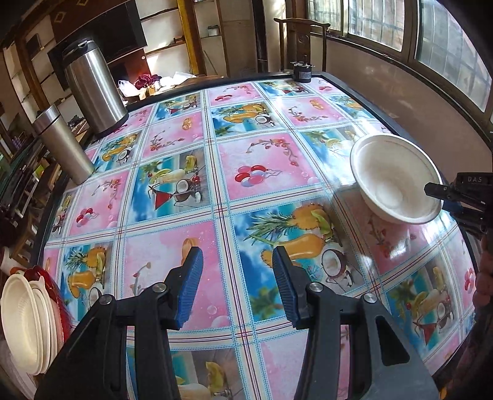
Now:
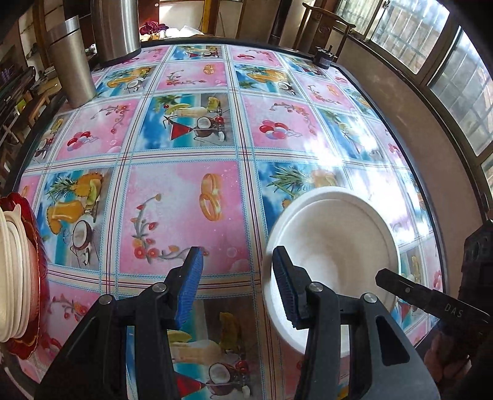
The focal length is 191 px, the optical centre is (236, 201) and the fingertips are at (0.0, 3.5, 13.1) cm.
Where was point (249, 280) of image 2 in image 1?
[229, 334]
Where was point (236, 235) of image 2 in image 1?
[215, 294]
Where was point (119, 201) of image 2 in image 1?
[119, 270]
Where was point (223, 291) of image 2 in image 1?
[207, 344]
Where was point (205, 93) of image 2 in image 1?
[183, 153]
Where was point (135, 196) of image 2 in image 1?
[131, 265]
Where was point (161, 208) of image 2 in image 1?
[152, 275]
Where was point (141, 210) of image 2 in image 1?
[137, 278]
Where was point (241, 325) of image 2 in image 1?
[226, 373]
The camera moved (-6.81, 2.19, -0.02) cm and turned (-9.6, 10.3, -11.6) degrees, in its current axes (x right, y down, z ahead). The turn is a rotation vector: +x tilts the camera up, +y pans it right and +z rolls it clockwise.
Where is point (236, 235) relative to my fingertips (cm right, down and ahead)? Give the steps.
Same point in image 1: (215, 294)
Lens distortion: small
Without the rotation = (215, 294) rotated by (9.6, -10.3, 11.6) degrees = (167, 251)
Parallax in x = 167 - 236 = -69 px
Pixels from centre = 167 - 236 = -69 px
Depth = (focal length * move right - pixels from centre * move ahead) / parallax = (191 * (-6.81) - (-69) * (-0.02)) / (-69) = (-1300.71 - 1.38) / (-69) = -1302.09 / (-69) = 18.9 cm
Right of the camera = (x - centre x) * depth / focal length = (236 - 236) * 18.9 / 191 = 0.0 cm
Down from the camera = (y - centre y) * depth / focal length = (235 - 201) * 18.9 / 191 = 3.4 cm
From the fingertips = (right, down, depth) - fingertips = (0.0, 3.4, 18.9) - (0.0, 3.5, 13.1) = (0.0, -0.1, 5.8) cm
Would closing now pinch that exact spot? no
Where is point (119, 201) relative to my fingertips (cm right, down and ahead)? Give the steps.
Same point in image 1: (119, 270)
Lens distortion: too large to triangulate
Depth ~ 17.5 cm
Right of the camera ~ -12.5 cm
Down from the camera ~ 0.0 cm
From the fingertips = (right, down, depth) - fingertips = (-12.5, 0.0, 17.5) - (0.0, 3.5, 13.1) = (-12.5, -3.5, 4.4) cm
Would closing now pinch that exact spot? no
